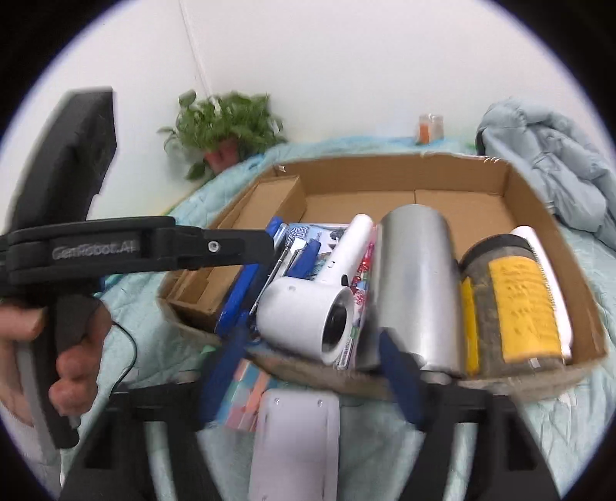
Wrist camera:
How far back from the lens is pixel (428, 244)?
Somewhere near 16.6 centimetres.
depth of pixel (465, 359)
It's roughly 11.5 centimetres from the lens.
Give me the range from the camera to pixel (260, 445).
13.4 centimetres.
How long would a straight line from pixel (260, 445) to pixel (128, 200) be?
~76.7 centimetres
